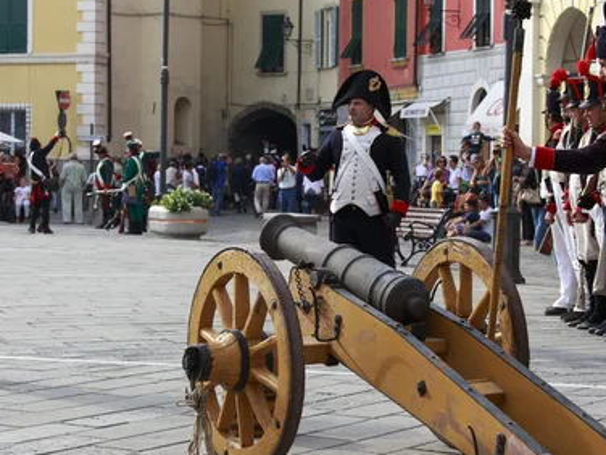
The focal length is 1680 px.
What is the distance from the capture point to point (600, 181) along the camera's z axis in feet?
24.9

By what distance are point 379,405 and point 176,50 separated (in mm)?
40970

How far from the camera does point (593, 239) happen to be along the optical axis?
12.2 meters

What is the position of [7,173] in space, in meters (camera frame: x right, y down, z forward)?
(-1.90, -0.35, 10.86)

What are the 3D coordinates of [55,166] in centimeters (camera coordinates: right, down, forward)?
(-635, -155, 4345)

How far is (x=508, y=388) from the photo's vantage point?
6.65 m

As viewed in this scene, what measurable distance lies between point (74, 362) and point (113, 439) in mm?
3051

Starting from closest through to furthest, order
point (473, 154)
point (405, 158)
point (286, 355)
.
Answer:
point (286, 355), point (405, 158), point (473, 154)

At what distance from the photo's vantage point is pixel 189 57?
4965 cm

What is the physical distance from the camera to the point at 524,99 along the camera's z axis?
3107cm

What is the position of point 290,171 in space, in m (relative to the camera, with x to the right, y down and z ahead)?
(-0.28, -1.27, 38.50)

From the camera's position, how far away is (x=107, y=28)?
47.7 metres

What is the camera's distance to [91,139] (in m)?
45.8

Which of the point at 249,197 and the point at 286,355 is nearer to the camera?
the point at 286,355

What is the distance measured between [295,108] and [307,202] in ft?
38.4

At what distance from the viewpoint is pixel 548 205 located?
1406 centimetres

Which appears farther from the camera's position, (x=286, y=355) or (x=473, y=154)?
(x=473, y=154)

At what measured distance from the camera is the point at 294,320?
22.1ft

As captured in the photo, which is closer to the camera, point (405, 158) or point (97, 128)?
point (405, 158)

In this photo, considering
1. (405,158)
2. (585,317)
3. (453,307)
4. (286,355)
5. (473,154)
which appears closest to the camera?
(286,355)

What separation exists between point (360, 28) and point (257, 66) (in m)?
5.69

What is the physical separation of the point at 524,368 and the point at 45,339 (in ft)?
20.7

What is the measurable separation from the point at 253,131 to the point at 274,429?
152ft
